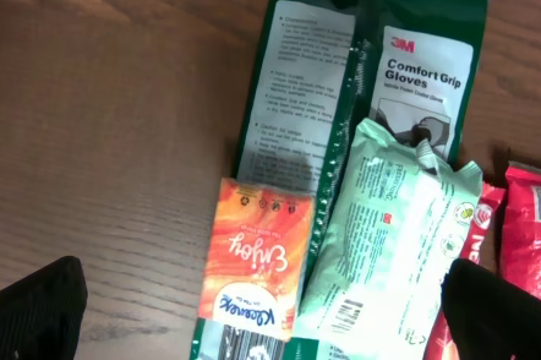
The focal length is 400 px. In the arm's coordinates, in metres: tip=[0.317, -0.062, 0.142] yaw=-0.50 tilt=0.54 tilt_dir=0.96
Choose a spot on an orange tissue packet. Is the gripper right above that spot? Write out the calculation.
Orange tissue packet: at (262, 225)
Going straight down, the gripper lands at: (245, 223)
Error right in the image ≈ 0.009 m
Error up in the image ≈ -0.001 m
Image right, in the arm's axes = (cos(yaw), sin(yaw)) = (cos(-0.50), sin(-0.50)) = (0.878, -0.479)
Image up, in the arm's axes = (-sin(yaw), cos(yaw)) = (0.479, 0.878)
Move = error right · image right + error up · image up = 0.009 · (0.878, -0.479) + (-0.001) · (0.479, 0.878) = (0.007, -0.005) m
Goal = tip + move = (0.317, -0.062) + (0.007, -0.005) = (0.324, -0.067) m
Distance to move = √(0.007² + (-0.005)²) = 0.009 m
Lined up (within 0.02 m)? 0.009 < 0.02, so yes
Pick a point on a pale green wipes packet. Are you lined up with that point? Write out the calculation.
Pale green wipes packet: at (409, 200)
Going straight down, the gripper lands at: (245, 223)
Error right in the image ≈ 0.089 m
Error up in the image ≈ 0.012 m
Image right, in the arm's axes = (cos(yaw), sin(yaw)) = (cos(-0.50), sin(-0.50)) = (0.878, -0.479)
Image up, in the arm's axes = (-sin(yaw), cos(yaw)) = (0.479, 0.878)
Move = error right · image right + error up · image up = 0.089 · (0.878, -0.479) + 0.012 · (0.479, 0.878) = (0.084, -0.032) m
Goal = tip + move = (0.317, -0.062) + (0.084, -0.032) = (0.401, -0.094) m
Distance to move = √(0.084² + (-0.032)²) = 0.090 m
Lined up (within 0.02 m)? 0.090 ≥ 0.02, so no
